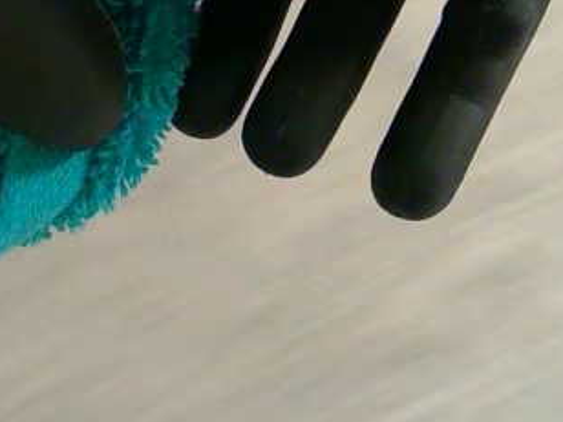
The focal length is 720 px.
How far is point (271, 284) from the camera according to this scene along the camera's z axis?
0.603 meters

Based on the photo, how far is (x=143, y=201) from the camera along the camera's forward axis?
1.835ft

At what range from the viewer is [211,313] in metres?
0.592

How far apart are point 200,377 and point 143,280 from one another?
97 millimetres

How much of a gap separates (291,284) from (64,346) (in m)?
0.192

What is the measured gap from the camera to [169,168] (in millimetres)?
562

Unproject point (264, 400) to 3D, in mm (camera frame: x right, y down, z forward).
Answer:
(-16, 161, 618)

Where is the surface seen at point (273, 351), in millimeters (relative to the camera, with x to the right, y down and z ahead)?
(-8, 118, 614)

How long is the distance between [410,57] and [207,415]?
34.2 cm

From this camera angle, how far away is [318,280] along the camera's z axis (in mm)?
615

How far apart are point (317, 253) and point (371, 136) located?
0.351 feet

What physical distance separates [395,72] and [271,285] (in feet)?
0.668

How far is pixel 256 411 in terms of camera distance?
0.619 m

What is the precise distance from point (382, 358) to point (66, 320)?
27.5cm

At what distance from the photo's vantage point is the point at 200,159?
56.8 centimetres

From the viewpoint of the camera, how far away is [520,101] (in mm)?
644

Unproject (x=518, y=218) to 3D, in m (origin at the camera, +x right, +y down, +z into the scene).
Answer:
(0.206, 0.006, 0.662)

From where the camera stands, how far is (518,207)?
66.0 cm
